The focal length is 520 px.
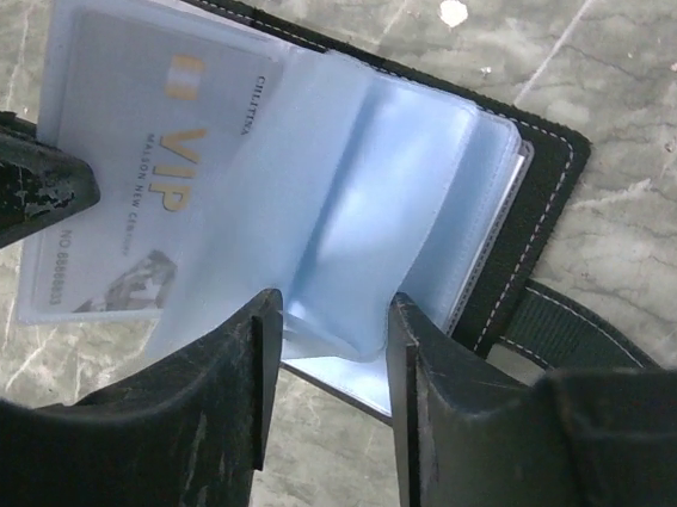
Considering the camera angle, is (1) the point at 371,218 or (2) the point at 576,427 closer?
(2) the point at 576,427

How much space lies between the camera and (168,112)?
0.440 feet

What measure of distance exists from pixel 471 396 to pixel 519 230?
0.239ft

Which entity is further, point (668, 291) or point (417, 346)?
point (668, 291)

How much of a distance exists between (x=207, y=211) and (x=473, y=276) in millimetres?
81

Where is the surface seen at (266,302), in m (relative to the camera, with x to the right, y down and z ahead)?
(-0.019, 0.013, 0.141)

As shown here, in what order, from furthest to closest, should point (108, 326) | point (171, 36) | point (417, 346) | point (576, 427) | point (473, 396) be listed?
point (108, 326) → point (171, 36) → point (417, 346) → point (473, 396) → point (576, 427)

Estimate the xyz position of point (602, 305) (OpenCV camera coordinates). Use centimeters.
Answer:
(7.1, 1.4, 13.8)

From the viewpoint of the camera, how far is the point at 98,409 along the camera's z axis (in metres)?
0.071

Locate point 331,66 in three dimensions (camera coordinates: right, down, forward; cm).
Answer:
(-0.2, -5.0, 13.6)

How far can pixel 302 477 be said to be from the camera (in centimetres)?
19.0

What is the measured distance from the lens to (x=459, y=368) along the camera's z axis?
9.0cm

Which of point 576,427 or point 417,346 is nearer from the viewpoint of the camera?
point 576,427

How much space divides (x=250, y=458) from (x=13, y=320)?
0.552ft

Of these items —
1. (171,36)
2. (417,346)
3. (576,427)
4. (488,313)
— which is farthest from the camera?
(488,313)

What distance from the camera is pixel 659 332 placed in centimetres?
13.4

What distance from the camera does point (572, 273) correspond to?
0.138 m

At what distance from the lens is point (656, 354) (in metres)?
0.136

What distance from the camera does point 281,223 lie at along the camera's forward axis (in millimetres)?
146

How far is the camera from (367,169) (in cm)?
13.6

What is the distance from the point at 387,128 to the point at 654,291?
3.21 inches

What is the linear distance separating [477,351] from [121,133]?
0.114 metres

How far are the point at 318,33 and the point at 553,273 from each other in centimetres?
9.4
